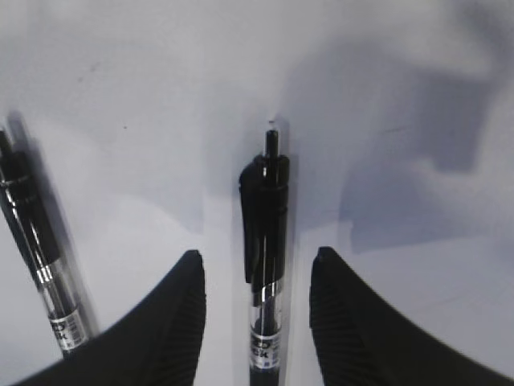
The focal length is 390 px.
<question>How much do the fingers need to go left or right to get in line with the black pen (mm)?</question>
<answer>right 4</answer>
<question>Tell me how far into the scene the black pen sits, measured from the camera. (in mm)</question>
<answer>132</answer>
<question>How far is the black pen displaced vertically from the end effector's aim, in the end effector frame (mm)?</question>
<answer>down 8</answer>
